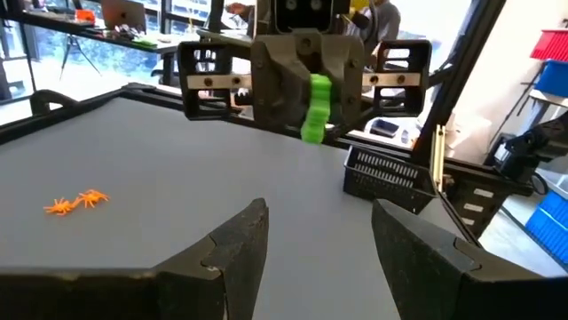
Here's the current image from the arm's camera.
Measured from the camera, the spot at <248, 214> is 89mm away.
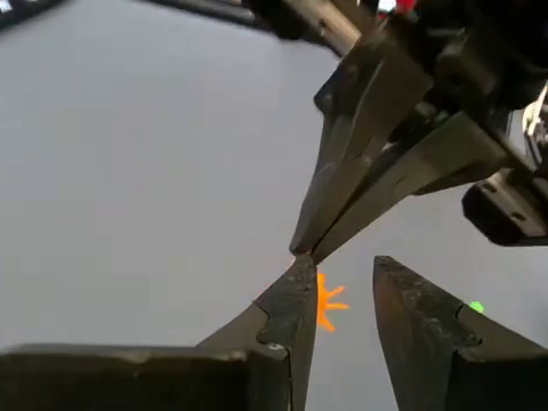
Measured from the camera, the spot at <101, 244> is 306mm away.
